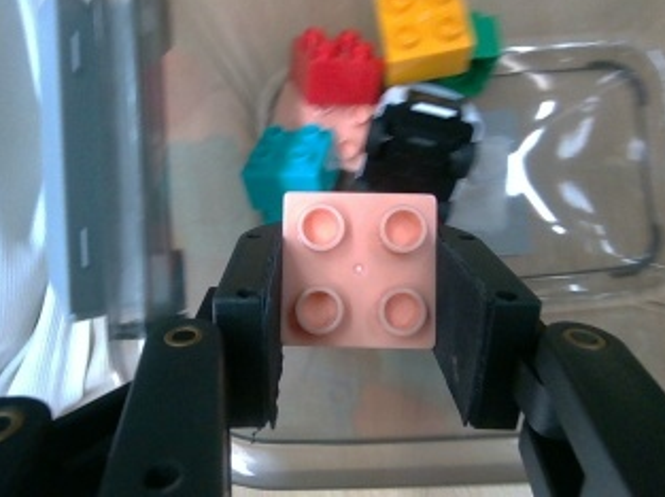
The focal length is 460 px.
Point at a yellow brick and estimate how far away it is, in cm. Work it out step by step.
Position in the image: (428, 35)
Edges: (381, 38), (470, 26)
Size in the image = √((470 - 381)² + (38 - 26)²) = 90 px
True size ≈ 3.3 cm
Distance from the camera = focal length · true size / size in the image = 460 · 3.3 / 90 = 16.9 cm
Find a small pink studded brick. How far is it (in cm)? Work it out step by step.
Position in the image: (357, 247)
Edges: (357, 347), (360, 194)
Size in the image = √((360 - 357)² + (347 - 194)²) = 153 px
True size ≈ 3.4 cm
Distance from the camera = focal length · true size / size in the image = 460 · 3.4 / 153 = 10.2 cm
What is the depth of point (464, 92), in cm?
21.6
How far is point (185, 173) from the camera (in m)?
0.23
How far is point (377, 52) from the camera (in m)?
0.23
